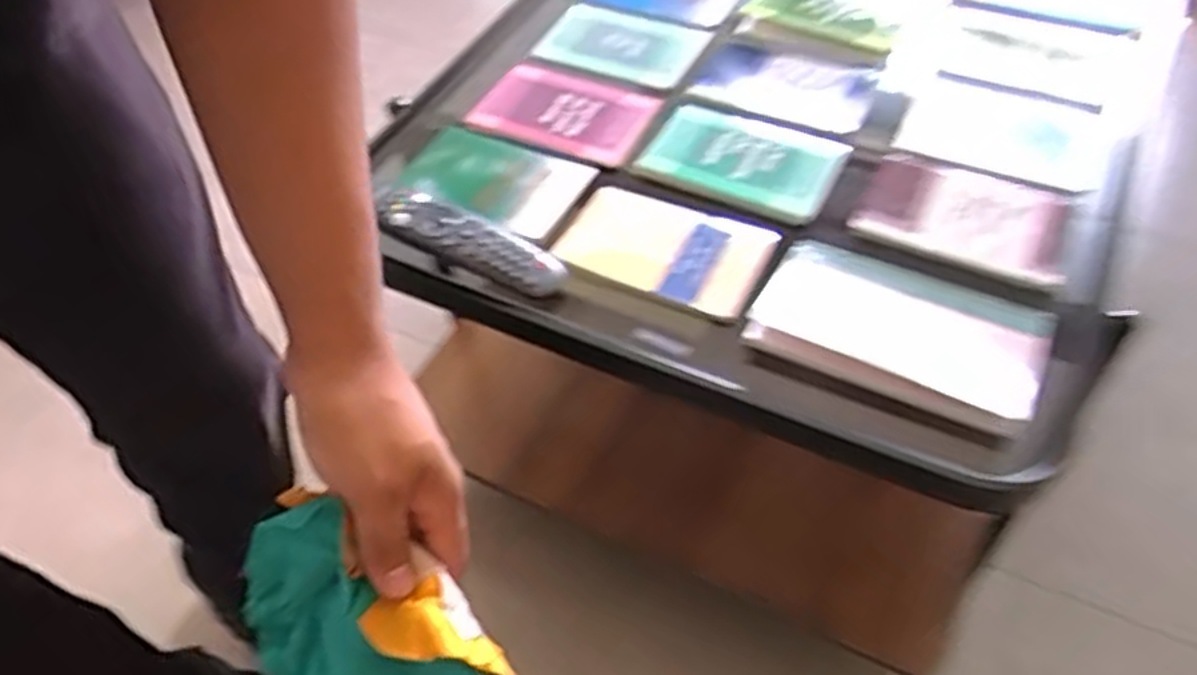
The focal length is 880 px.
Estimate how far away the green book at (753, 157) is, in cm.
72.5
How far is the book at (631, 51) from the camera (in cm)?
84.9
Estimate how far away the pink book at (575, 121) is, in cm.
78.0
